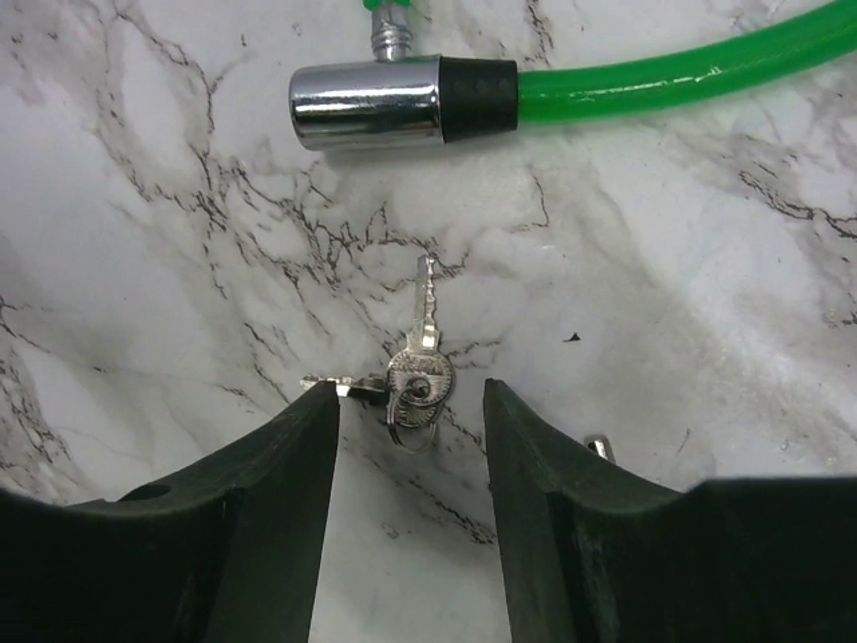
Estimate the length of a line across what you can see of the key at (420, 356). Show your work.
Physical size ≈ 5.0 cm
Edges: (420, 257), (420, 425)
Apparent size = 425 - 257 = 168 px
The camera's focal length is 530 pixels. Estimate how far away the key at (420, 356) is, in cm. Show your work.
Depth = focal length · physical size / apparent size = 530 · 5.0 / 168 = 15.8 cm
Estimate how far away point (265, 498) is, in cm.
8.0
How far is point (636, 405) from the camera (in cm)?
14.7
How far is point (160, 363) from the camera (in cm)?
17.5
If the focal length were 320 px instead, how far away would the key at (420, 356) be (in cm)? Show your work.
Depth = focal length · physical size / apparent size = 320 · 5.0 / 168 = 9.5 cm
